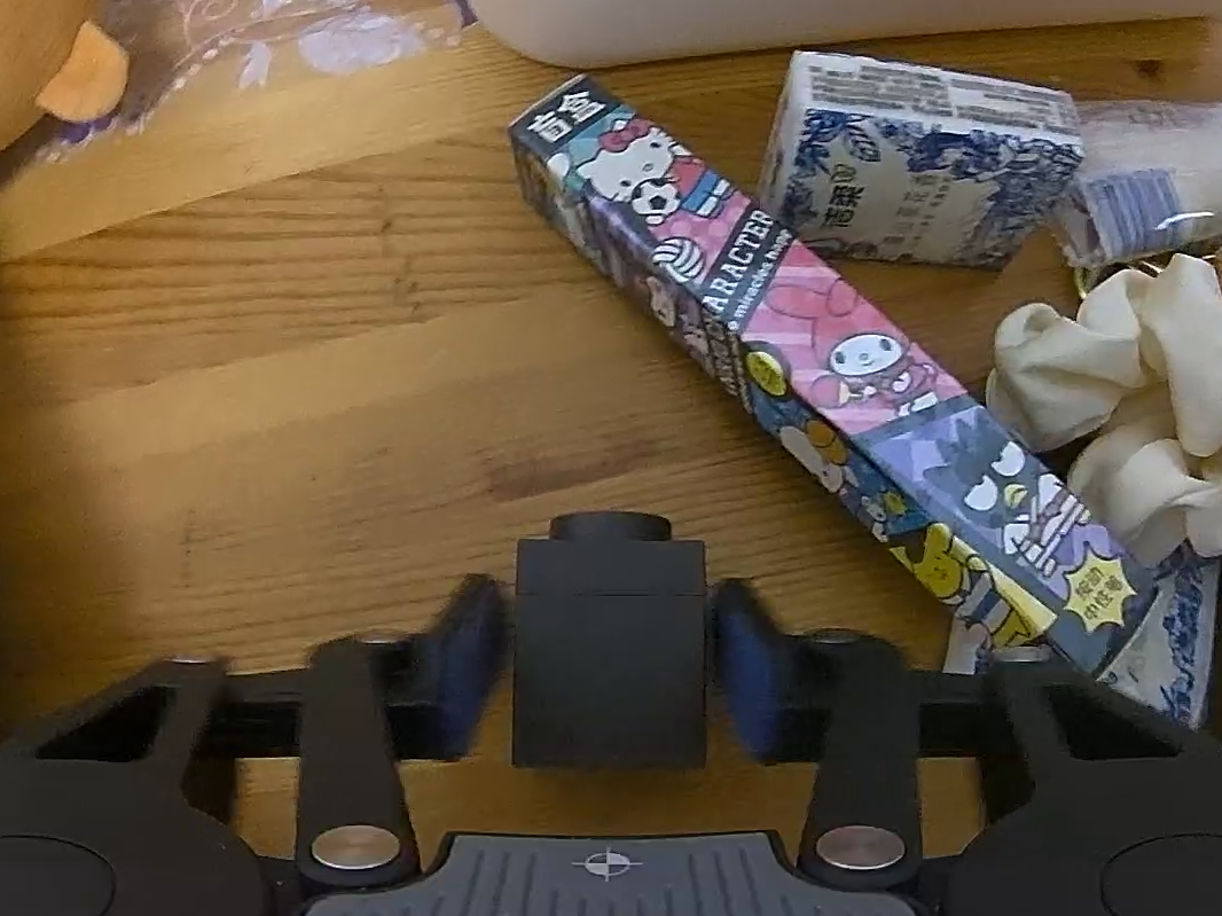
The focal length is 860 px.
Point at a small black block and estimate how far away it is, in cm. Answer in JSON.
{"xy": [609, 665], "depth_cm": 12.4}
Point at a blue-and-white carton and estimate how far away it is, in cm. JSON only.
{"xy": [922, 178], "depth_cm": 16.3}
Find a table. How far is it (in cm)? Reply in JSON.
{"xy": [211, 378], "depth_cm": 18.1}
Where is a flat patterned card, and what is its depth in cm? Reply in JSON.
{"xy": [1185, 654], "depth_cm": 15.0}
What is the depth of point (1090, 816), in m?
0.060
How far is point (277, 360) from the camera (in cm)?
18.3
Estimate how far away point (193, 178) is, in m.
0.198
